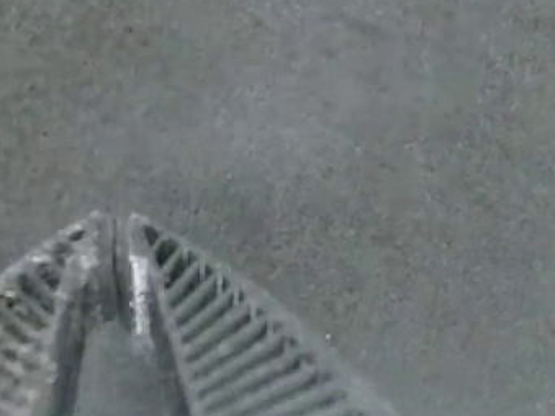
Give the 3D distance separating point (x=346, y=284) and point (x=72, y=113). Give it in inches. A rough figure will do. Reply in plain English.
Around 3 inches, point to point.
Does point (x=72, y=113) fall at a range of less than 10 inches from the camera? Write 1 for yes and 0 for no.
1
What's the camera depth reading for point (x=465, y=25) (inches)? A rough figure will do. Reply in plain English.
Depth: 7 inches.
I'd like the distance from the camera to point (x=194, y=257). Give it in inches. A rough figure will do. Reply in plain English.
Roughly 5 inches.
